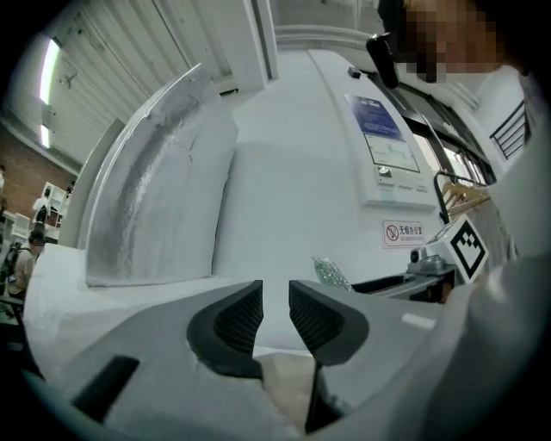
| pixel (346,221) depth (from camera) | 458 millimeters. |
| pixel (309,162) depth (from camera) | 548 millimeters. |
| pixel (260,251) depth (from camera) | 463 millimeters. |
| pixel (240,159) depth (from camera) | 600 millimeters. |
